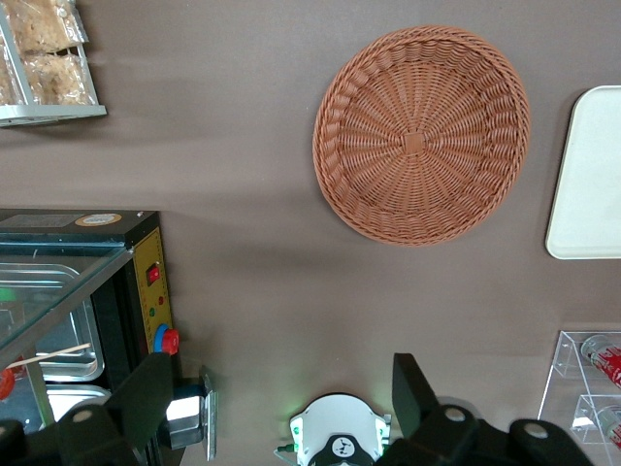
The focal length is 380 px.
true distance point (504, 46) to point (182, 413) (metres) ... 0.757
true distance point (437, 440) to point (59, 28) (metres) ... 0.613
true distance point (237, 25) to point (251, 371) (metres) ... 0.576
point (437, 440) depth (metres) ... 0.093
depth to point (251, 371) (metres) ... 0.708
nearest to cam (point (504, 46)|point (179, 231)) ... point (504, 46)
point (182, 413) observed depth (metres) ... 0.641
